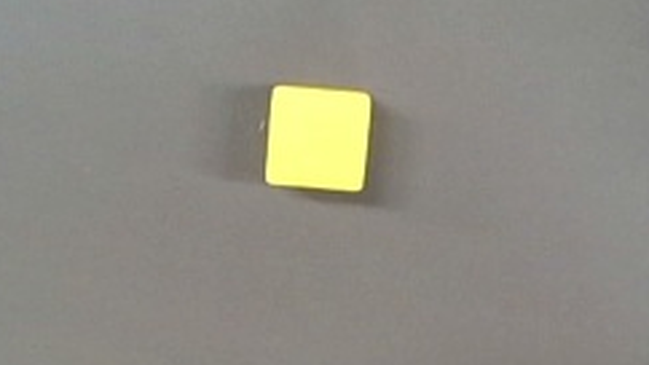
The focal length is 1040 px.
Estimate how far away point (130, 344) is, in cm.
58.9
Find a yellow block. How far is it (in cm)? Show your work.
Position in the image: (317, 124)
Edges: (270, 134), (369, 143)
Size in pixels = √((369 - 270)² + (143 - 134)²) = 99 px
Physical size ≈ 5.0 cm
Distance from the camera = focal length · physical size / size in pixels = 1040 · 5.0 / 99 = 52.5 cm
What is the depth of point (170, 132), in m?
0.567
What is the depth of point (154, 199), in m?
0.574
